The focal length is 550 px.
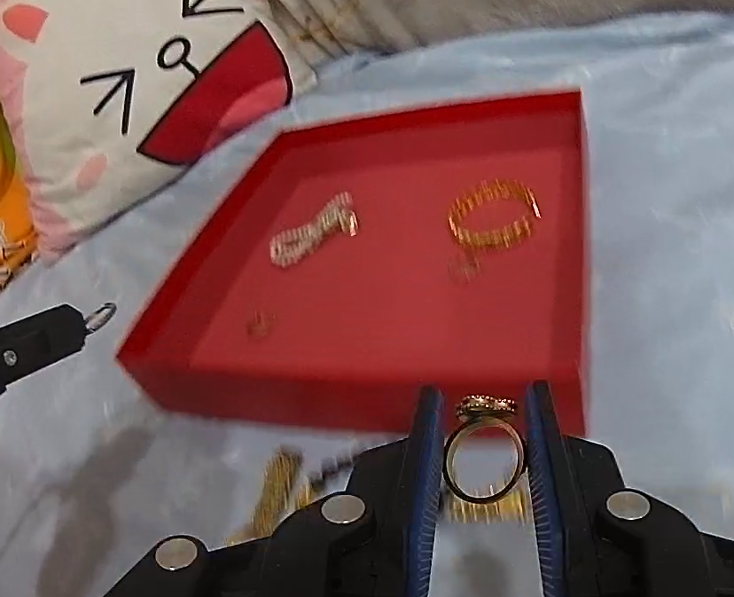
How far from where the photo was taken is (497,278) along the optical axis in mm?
298

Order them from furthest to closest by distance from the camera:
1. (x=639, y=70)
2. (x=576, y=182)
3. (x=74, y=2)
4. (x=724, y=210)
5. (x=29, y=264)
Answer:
(x=29, y=264)
(x=74, y=2)
(x=639, y=70)
(x=576, y=182)
(x=724, y=210)

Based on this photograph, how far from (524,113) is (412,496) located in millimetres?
334

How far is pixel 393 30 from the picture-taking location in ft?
1.853

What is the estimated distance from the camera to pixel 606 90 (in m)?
0.377

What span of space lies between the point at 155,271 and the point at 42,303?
0.160m

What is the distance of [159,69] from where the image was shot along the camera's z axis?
0.506 meters

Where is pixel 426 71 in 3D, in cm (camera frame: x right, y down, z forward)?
(5.3, -22.4, 51.0)

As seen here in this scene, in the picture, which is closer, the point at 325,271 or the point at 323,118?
the point at 325,271

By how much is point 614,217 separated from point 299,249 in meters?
0.206

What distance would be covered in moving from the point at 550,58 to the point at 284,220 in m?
0.270

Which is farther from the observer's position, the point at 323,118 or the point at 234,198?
the point at 323,118

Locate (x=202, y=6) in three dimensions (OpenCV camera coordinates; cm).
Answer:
(-19.1, -30.2, 51.3)

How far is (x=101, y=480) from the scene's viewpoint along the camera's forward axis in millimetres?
290

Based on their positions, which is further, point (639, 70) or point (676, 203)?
point (639, 70)

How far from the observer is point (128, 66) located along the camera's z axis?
1.628ft

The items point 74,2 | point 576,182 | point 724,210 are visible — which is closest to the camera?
point 724,210

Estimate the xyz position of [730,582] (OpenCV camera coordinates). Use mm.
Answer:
(47, 41, 56)

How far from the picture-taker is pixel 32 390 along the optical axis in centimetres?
38.2

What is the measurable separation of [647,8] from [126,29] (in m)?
0.520

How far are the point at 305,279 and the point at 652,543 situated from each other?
308mm

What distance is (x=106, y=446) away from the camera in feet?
1.012

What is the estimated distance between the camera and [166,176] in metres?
0.550
